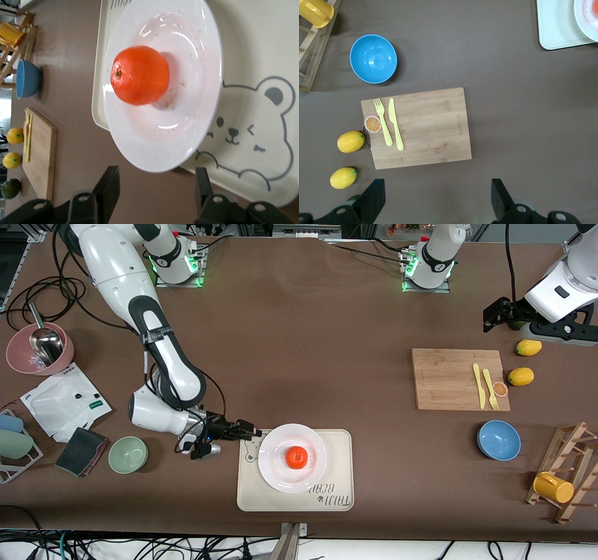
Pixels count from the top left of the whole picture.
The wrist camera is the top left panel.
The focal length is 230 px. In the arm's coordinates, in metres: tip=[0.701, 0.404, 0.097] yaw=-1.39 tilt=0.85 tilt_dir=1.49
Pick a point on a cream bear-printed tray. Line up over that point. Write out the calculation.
Cream bear-printed tray: at (266, 41)
Where the gripper would land: (233, 160)
Error right in the image ≈ 0.040 m
Error up in the image ≈ 0.112 m
Image right, in the arm's axes = (cos(yaw), sin(yaw)) = (cos(-1.39), sin(-1.39)) = (0.180, -0.984)
Image up, in the arm's axes = (-sin(yaw), cos(yaw)) = (0.984, 0.180)
Move = error right · image right + error up · image up = 0.040 · (0.180, -0.984) + 0.112 · (0.984, 0.180) = (0.117, -0.019) m
New position = tip + move = (0.701, 0.404) + (0.117, -0.019) = (0.818, 0.385) m
Length of the move = √(0.117² + (-0.019)²) = 0.119 m
Already lined up (within 0.02 m)? 0.119 ≥ 0.02, so no
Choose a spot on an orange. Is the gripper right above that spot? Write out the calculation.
Orange: at (139, 74)
Where the gripper would land: (233, 160)
Error right in the image ≈ -0.081 m
Error up in the image ≈ 0.091 m
Image right, in the arm's axes = (cos(yaw), sin(yaw)) = (cos(-1.39), sin(-1.39)) = (0.180, -0.984)
Image up, in the arm's axes = (-sin(yaw), cos(yaw)) = (0.984, 0.180)
Move = error right · image right + error up · image up = -0.081 · (0.180, -0.984) + 0.091 · (0.984, 0.180) = (0.075, 0.096) m
New position = tip + move = (0.701, 0.404) + (0.075, 0.096) = (0.776, 0.500) m
Length of the move = √(0.075² + 0.096²) = 0.122 m
Lined up (within 0.02 m)? 0.122 ≥ 0.02, so no
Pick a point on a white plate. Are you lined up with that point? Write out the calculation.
White plate: at (183, 23)
Where the gripper would land: (233, 160)
Error right in the image ≈ -0.049 m
Error up in the image ≈ 0.150 m
Image right, in the arm's axes = (cos(yaw), sin(yaw)) = (cos(-1.39), sin(-1.39)) = (0.180, -0.984)
Image up, in the arm's axes = (-sin(yaw), cos(yaw)) = (0.984, 0.180)
Move = error right · image right + error up · image up = -0.049 · (0.180, -0.984) + 0.150 · (0.984, 0.180) = (0.139, 0.075) m
New position = tip + move = (0.701, 0.404) + (0.139, 0.075) = (0.840, 0.479) m
Length of the move = √(0.139² + 0.075²) = 0.158 m
Lined up (within 0.02 m)? 0.158 ≥ 0.02, so no
